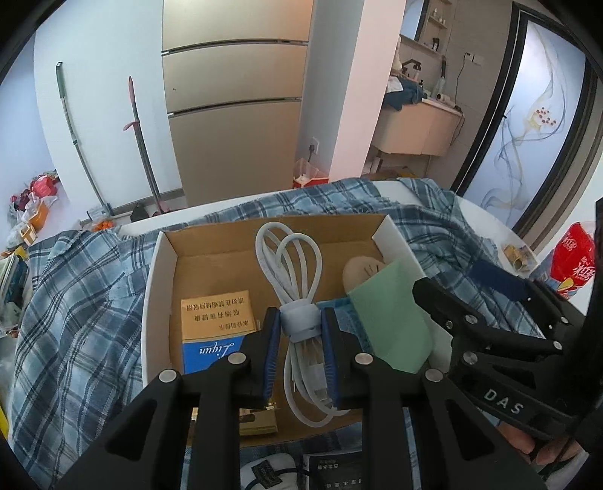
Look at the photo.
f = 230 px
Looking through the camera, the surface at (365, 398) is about 6.1 centimetres away.
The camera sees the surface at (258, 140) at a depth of 84.8 centimetres.
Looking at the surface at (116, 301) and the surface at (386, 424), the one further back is the surface at (116, 301).
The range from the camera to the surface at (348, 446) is 13.3 centimetres.
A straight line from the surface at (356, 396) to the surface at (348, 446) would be 12.9 centimetres long.
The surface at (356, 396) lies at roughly 6.2 centimetres from the camera.
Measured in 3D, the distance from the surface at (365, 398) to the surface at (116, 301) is 23.9 centimetres.
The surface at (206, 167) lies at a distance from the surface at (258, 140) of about 24.0 centimetres.
